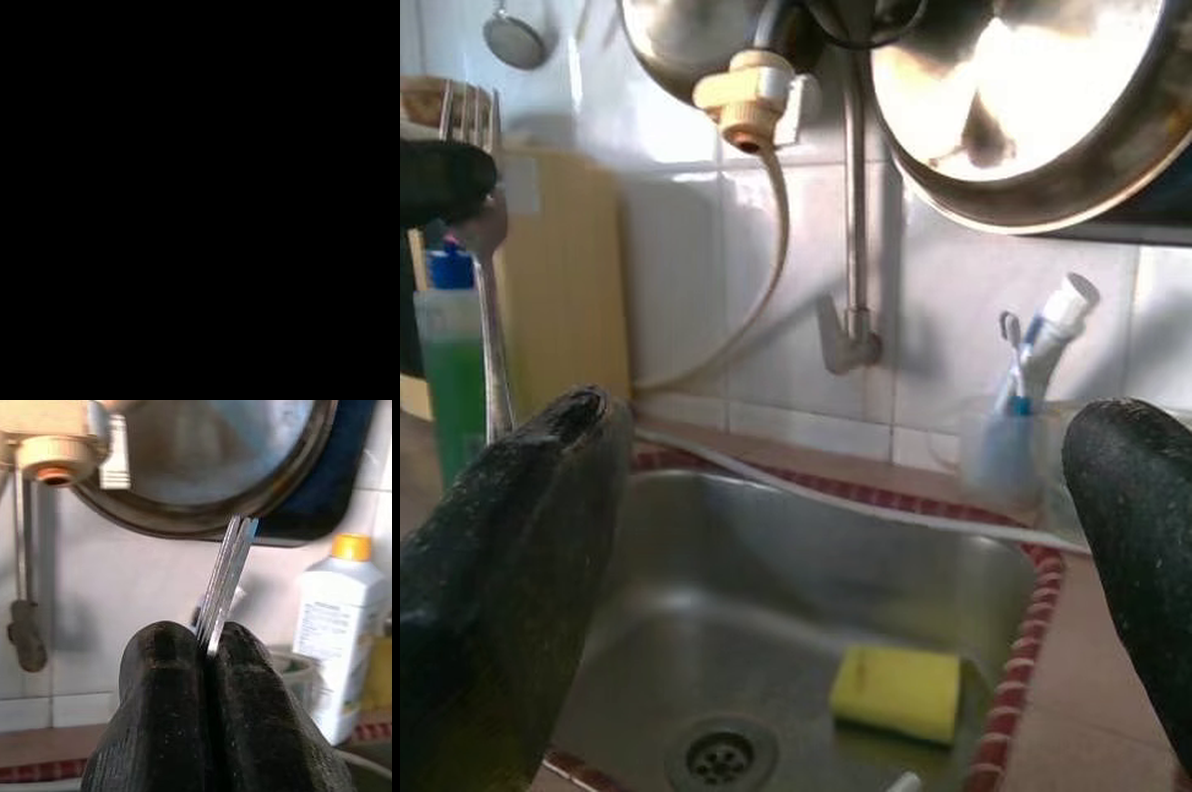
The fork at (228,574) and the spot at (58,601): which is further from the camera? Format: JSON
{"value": "spot at (58,601)"}
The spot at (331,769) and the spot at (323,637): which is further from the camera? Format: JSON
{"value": "spot at (323,637)"}
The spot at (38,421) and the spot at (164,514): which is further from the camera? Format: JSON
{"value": "spot at (164,514)"}
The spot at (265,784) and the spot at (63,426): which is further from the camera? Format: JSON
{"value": "spot at (63,426)"}
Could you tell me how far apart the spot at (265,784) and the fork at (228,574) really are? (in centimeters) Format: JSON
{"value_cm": 4.0}
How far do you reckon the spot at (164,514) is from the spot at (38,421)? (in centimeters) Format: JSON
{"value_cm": 20.1}
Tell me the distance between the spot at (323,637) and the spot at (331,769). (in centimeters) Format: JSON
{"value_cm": 47.5}
